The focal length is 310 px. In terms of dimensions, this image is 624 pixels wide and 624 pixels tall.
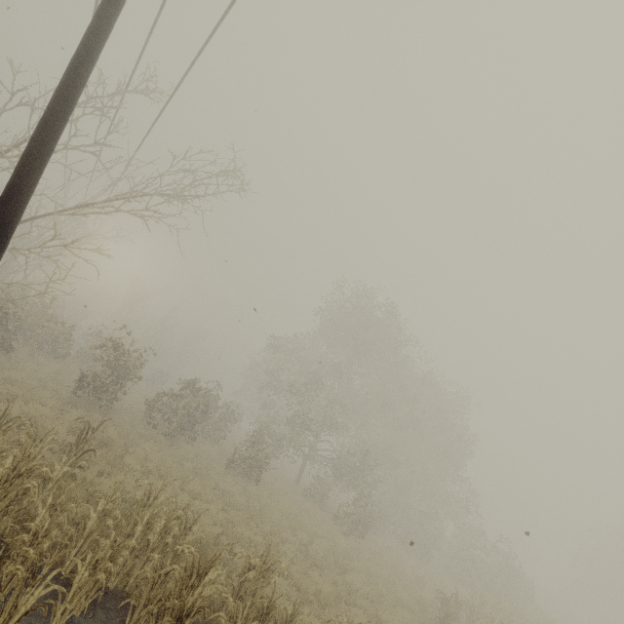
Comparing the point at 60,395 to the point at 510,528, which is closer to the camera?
the point at 60,395

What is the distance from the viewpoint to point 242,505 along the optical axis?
13.6 m

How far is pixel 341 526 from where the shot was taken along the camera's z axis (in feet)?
67.6

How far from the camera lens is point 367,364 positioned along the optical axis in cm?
2898

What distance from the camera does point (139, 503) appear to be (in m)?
7.11

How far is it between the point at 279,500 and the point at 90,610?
13.8 metres

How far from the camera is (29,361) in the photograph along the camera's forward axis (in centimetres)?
1753

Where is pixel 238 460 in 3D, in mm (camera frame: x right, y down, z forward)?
(-4287, 8660, 18172)

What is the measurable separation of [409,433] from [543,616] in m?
12.9

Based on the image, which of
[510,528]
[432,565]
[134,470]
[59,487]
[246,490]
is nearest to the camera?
[59,487]

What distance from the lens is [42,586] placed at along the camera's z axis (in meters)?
4.20

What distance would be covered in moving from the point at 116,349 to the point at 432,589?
73.9ft

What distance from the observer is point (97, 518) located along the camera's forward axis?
591cm

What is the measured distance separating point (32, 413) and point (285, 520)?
38.1 feet

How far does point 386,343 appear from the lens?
83.7ft

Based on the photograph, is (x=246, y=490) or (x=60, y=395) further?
(x=246, y=490)

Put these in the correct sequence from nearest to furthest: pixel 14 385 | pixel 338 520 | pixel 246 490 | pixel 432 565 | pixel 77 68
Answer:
pixel 77 68
pixel 14 385
pixel 246 490
pixel 338 520
pixel 432 565

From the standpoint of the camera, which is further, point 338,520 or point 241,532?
point 338,520

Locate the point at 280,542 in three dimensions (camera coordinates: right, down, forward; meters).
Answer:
(-1.19, 8.63, 11.67)

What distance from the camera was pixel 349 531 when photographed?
63.8 ft

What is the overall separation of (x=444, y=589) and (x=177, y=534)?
73.6ft
